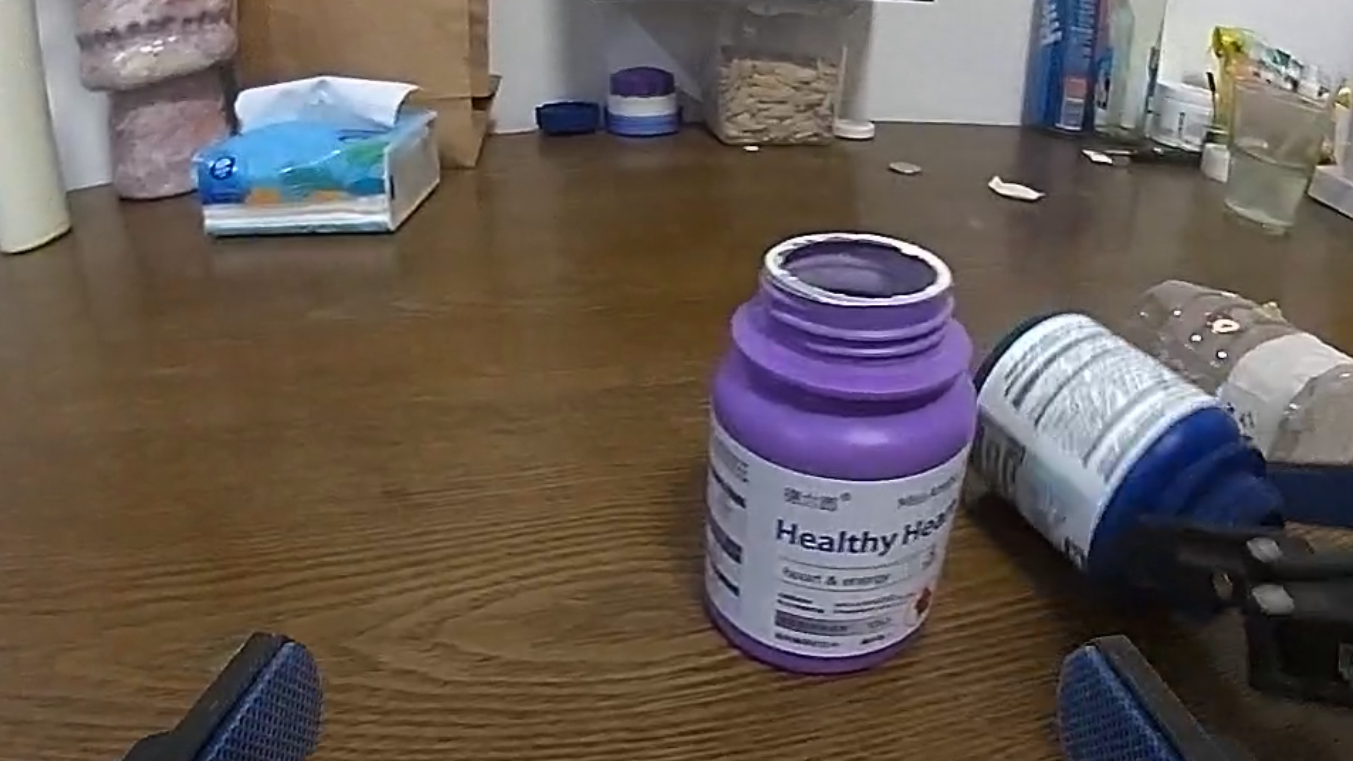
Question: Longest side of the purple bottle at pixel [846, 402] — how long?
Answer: about 10.9 cm

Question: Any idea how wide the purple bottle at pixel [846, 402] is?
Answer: about 5.8 cm

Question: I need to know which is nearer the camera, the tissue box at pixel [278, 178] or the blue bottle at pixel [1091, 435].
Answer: the blue bottle

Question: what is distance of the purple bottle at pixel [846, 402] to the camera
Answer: about 18.2 cm

